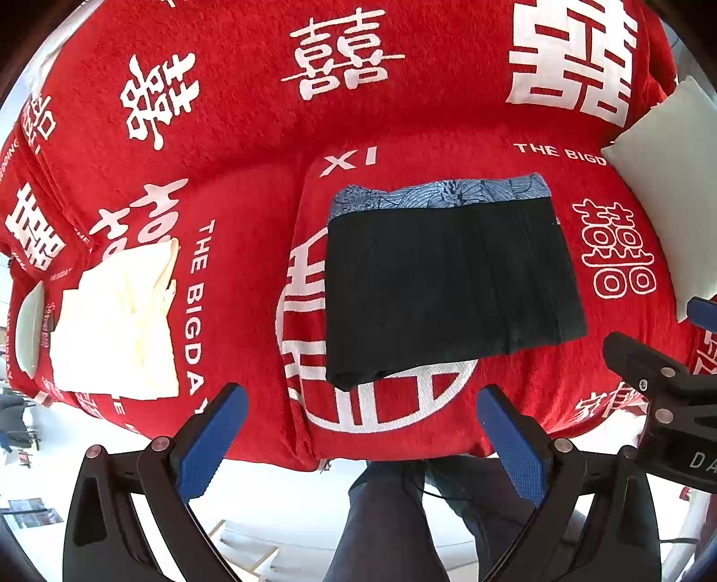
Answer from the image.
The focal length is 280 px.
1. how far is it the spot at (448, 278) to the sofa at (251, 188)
around 39.0 cm
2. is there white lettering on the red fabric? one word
Yes
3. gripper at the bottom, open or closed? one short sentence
The gripper is open.
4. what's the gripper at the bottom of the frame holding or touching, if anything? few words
Nothing
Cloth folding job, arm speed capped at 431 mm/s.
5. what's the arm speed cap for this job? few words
431 mm/s
